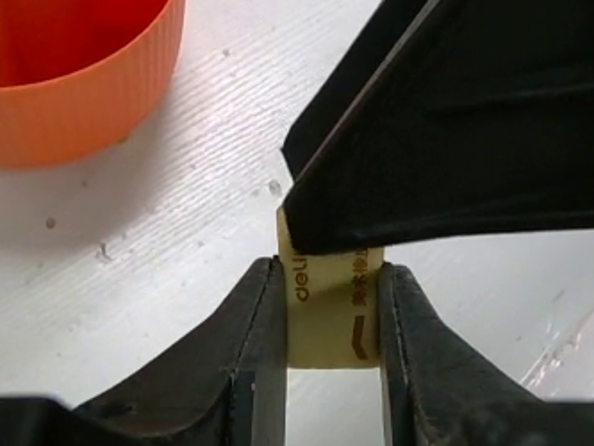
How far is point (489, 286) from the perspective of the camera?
1.205 ft

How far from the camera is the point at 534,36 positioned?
0.376ft

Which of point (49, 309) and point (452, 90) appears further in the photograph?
point (49, 309)

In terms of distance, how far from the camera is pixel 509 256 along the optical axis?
375 mm

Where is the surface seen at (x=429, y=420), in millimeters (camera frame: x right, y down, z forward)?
(13, 19, 68)

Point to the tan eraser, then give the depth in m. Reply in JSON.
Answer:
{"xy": [329, 330], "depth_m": 0.147}

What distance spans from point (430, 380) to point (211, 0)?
1.144ft

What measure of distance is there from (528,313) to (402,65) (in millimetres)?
280

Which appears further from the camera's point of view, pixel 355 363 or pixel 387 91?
pixel 355 363

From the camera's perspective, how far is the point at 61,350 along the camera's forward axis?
32.1cm

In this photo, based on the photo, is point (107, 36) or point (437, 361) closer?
point (437, 361)

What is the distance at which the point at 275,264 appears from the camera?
141mm

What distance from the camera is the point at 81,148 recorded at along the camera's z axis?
12.43 inches

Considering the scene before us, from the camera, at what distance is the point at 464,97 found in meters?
0.119

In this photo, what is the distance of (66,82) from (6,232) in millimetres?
103

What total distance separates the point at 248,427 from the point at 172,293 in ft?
0.819

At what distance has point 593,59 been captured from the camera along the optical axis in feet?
0.379

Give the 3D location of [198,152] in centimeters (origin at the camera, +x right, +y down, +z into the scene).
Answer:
(-4.9, -3.6, 36.3)
